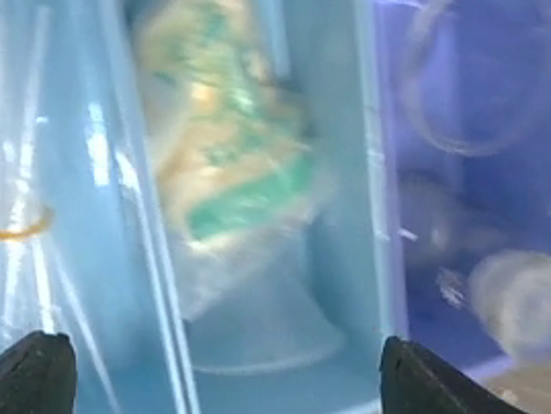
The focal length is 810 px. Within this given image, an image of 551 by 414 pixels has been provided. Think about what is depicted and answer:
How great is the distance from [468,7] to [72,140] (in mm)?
152

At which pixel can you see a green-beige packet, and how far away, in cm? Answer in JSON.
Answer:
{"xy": [222, 128], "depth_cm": 27.3}

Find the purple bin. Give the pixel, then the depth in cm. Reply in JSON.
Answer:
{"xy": [478, 148], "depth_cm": 27.7}

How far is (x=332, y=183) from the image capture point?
284mm

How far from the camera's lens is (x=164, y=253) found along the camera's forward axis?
0.26 meters

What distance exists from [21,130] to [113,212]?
4.8 centimetres

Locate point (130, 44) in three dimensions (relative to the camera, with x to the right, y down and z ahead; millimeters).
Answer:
(-46, -51, 256)

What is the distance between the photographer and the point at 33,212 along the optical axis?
0.27 m

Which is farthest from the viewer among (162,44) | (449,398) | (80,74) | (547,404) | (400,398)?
(547,404)

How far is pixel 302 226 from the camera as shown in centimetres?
30.3

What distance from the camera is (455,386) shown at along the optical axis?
4.45 inches

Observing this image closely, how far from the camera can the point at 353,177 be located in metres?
0.27

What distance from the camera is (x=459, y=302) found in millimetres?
298

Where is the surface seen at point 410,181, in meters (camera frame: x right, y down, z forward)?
(0.055, -0.010, 0.331)

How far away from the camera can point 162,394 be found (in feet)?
0.93

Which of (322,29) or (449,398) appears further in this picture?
(322,29)

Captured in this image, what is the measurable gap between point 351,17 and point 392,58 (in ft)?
0.27

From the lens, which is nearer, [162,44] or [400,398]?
[400,398]

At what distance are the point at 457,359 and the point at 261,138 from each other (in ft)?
0.35
